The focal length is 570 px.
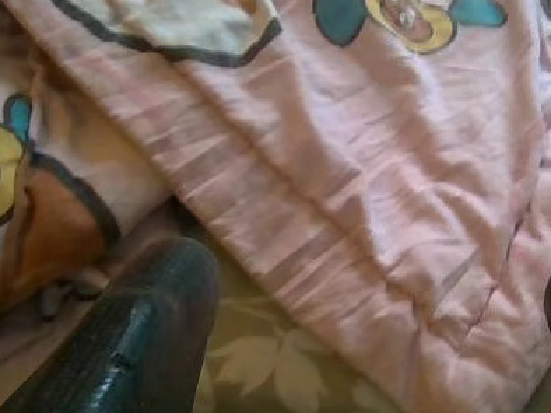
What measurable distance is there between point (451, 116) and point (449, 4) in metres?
0.121

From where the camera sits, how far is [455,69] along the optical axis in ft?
1.308

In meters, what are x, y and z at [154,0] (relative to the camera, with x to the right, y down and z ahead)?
(-0.073, -0.124, 0.362)

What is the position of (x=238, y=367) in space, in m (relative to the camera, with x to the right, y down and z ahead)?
(-0.022, 0.096, 0.332)

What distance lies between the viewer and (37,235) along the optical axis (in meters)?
0.308

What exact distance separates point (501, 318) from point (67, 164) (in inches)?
9.74

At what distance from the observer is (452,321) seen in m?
0.291

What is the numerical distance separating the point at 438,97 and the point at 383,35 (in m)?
0.065

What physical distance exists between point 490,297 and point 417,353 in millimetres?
51

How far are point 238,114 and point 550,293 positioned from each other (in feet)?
0.862

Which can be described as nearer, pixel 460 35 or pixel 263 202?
pixel 263 202

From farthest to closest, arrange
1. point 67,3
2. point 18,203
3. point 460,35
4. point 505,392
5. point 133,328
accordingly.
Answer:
point 460,35
point 67,3
point 18,203
point 505,392
point 133,328

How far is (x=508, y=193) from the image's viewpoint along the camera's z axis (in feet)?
1.076

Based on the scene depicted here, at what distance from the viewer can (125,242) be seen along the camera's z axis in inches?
13.08

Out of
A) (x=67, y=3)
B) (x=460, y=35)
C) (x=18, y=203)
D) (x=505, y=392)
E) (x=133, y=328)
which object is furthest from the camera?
(x=460, y=35)

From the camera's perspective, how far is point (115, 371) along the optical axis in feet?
0.208

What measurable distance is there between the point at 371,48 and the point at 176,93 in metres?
0.151

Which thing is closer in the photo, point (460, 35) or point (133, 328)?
point (133, 328)

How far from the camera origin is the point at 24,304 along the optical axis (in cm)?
33.4

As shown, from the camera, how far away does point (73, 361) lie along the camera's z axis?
0.214ft

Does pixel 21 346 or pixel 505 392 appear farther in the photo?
pixel 21 346

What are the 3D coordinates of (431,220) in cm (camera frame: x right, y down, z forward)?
(9.2, 0.9, 32.7)

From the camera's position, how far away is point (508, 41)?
40.7 cm
